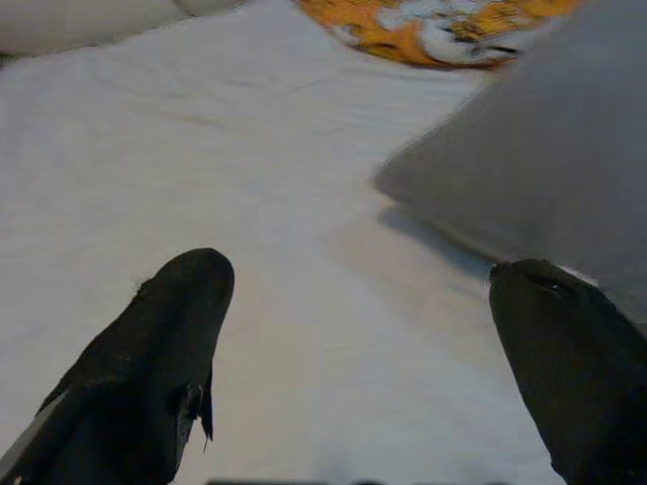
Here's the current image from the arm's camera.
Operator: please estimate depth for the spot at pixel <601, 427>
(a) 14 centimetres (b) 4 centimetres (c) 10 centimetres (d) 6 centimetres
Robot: (d) 6 centimetres
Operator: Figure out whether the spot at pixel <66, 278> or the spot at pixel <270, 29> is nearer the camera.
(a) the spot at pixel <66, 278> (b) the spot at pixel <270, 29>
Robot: (a) the spot at pixel <66, 278>
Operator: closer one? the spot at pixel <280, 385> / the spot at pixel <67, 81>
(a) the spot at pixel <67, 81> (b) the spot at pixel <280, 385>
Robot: (b) the spot at pixel <280, 385>
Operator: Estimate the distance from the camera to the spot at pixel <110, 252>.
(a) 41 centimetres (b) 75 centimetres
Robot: (a) 41 centimetres
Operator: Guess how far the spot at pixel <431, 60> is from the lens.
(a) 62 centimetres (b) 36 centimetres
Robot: (a) 62 centimetres
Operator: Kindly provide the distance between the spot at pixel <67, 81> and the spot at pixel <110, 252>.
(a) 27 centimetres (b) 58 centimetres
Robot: (b) 58 centimetres
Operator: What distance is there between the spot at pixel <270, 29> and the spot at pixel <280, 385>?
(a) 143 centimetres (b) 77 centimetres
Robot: (b) 77 centimetres
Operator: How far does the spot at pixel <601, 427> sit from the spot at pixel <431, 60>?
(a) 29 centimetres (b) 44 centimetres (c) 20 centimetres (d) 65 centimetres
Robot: (d) 65 centimetres
